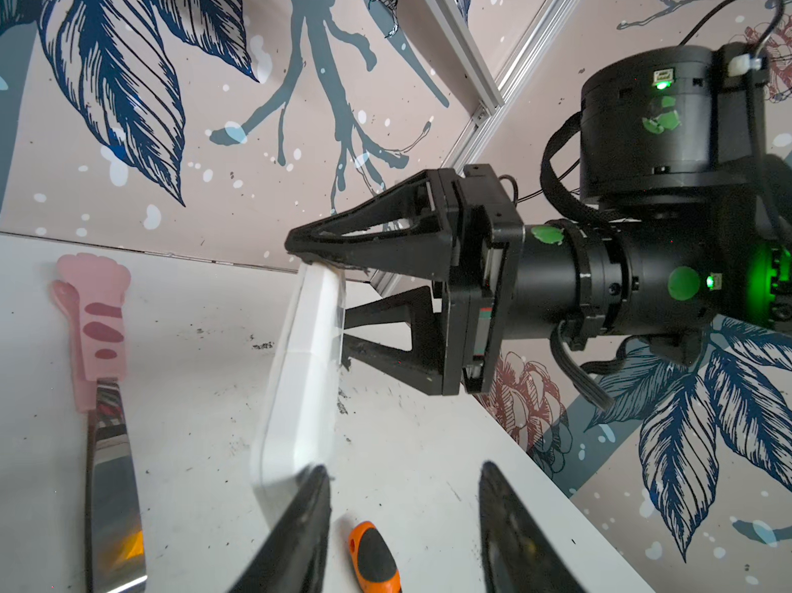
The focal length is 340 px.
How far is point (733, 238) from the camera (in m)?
0.157
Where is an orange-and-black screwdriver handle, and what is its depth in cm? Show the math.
Location: (372, 568)
Edge pixels: (354, 566), (391, 554)
Apparent span = √((391 - 354)² + (566 - 554)²) = 39 px
Actual span ≈ 2.6 cm
Depth = focal length × actual span / apparent span = 340 × 2.6 / 39 = 22.7 cm
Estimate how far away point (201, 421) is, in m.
0.259
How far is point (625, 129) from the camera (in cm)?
16.2
